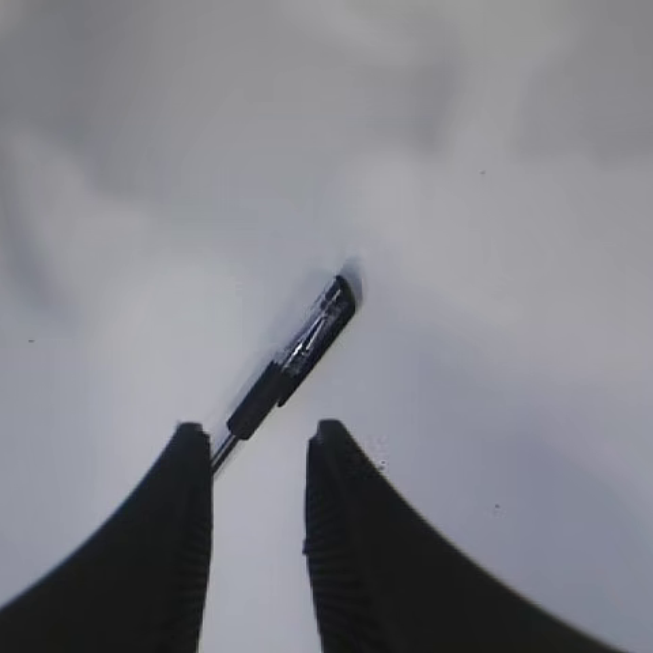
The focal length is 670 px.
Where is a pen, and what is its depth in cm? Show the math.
Pixel: (286, 369)
Edge pixels: (272, 359), (302, 381)
Apparent size = √((302 − 272)² + (381 − 359)²) = 37 px
Actual size ≈ 1.3 cm
Depth = focal length × actual size / apparent size = 670 × 1.3 / 37 = 23.5 cm
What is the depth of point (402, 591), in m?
0.069
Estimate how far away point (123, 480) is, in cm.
26.2
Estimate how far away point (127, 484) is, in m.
0.262
